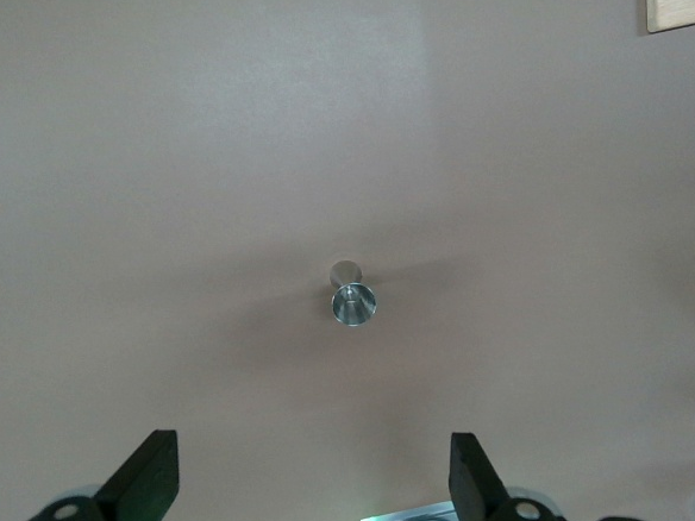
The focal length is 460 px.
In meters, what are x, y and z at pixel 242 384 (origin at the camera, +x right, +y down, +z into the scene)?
(-0.144, 0.170, 0.625)

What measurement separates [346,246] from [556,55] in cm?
34.3

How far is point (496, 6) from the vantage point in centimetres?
53.5

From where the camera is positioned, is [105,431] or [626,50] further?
[105,431]

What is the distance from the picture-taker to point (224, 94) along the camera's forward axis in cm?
53.3

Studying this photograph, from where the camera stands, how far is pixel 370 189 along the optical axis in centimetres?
57.5

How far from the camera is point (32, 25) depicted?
50.0 centimetres

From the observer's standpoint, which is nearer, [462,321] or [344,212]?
[344,212]

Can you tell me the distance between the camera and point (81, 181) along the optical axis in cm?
54.3

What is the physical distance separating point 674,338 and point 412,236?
16.60 inches

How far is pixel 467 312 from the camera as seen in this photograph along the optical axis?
62.6cm

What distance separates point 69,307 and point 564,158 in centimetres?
65.6

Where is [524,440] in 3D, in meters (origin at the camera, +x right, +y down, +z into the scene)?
(0.264, 0.270, 0.685)

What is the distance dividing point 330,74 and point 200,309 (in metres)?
0.333

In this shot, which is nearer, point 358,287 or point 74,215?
point 358,287

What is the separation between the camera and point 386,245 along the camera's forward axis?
59.4 cm

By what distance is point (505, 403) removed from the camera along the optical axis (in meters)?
0.666

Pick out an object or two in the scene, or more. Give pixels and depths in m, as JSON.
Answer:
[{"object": "jigger", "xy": [352, 299], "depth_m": 0.495}]
